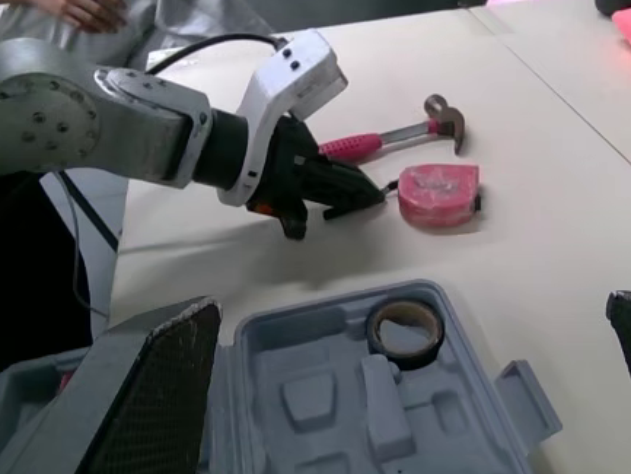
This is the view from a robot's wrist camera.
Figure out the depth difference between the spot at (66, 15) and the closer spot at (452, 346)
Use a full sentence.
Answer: The spot at (66, 15) is farther from the camera than the spot at (452, 346) by 78.9cm.
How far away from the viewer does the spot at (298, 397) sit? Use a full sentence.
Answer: The distance from the camera to the spot at (298, 397) is 29.0cm.
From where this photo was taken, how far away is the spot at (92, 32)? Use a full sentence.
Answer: The estimated depth of the spot at (92, 32) from the camera is 111.1cm.
